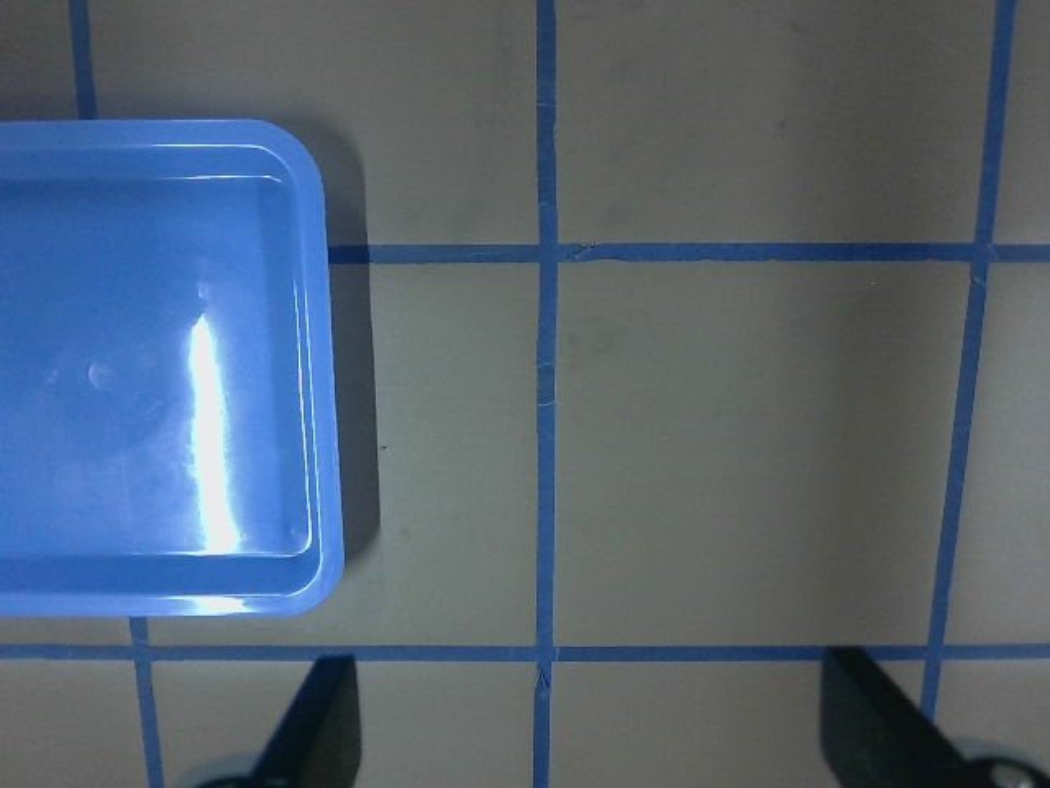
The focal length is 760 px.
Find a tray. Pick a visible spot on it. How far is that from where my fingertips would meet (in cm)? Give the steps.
Where the fingertips would meet: pixel (584, 668), depth ≈ 16.0 cm
Tray: pixel (146, 361), depth ≈ 42.9 cm
Forward = object depth − fingertip depth = 42.9 − 16.0 = 26.9 cm
Right of the fingertips ≈ -22.7 cm
Down from the fingertips ≈ -7.6 cm
Straight-line distance = √(forward² + right² + down²) = √(26.9² + (-22.7)² + (-7.6)²) = 36.0 cm
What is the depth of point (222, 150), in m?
0.38
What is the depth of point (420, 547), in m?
0.45
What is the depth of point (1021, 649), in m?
0.47
